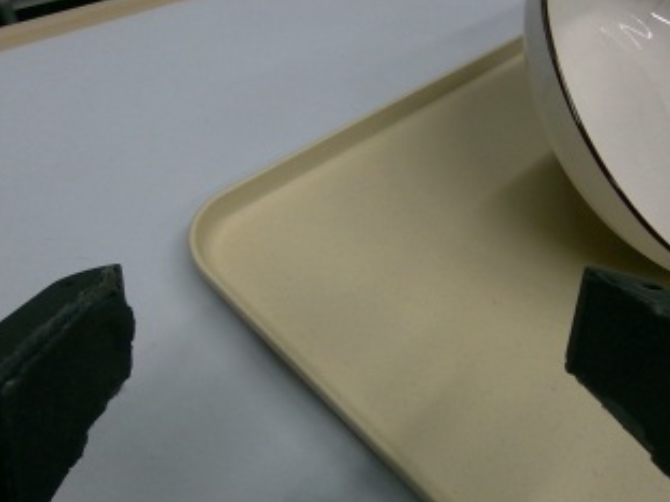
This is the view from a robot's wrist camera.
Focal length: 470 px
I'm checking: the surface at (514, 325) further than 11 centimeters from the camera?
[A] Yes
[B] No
A
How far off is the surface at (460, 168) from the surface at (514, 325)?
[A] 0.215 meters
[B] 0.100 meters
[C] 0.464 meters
B
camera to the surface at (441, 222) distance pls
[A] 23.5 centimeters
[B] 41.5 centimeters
A
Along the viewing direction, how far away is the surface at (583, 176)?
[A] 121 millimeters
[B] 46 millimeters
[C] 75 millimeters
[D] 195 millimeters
D
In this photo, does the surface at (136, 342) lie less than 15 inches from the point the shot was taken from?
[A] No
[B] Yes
B
